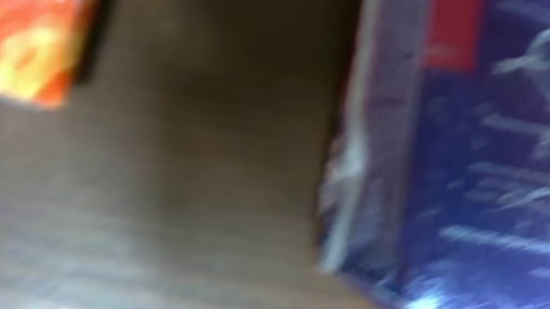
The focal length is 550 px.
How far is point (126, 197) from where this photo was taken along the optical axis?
0.179 meters

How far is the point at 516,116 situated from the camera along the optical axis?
133 millimetres

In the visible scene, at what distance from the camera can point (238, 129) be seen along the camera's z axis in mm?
183

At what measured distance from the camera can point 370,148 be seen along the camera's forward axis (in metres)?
0.155

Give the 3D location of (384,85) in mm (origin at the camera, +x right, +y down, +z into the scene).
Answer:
(31, -19, 151)

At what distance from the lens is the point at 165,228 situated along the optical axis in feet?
0.590

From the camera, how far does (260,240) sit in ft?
0.602

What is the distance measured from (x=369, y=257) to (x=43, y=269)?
10.0 centimetres

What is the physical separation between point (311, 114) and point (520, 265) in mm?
84

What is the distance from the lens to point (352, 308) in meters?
0.187

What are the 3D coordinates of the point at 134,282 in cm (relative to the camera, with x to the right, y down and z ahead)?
(-4.3, 4.0, 17.8)

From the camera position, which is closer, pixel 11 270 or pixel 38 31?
pixel 38 31

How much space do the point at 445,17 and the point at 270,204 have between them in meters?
0.083

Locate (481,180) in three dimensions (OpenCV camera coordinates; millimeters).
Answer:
(52, 7, 133)

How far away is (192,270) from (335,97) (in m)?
0.074

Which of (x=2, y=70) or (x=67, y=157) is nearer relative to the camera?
(x=2, y=70)

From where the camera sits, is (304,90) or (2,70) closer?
(2,70)

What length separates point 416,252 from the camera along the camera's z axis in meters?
0.134

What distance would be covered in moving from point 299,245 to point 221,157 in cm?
3.9

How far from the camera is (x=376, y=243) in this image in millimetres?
147

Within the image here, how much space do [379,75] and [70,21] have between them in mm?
85
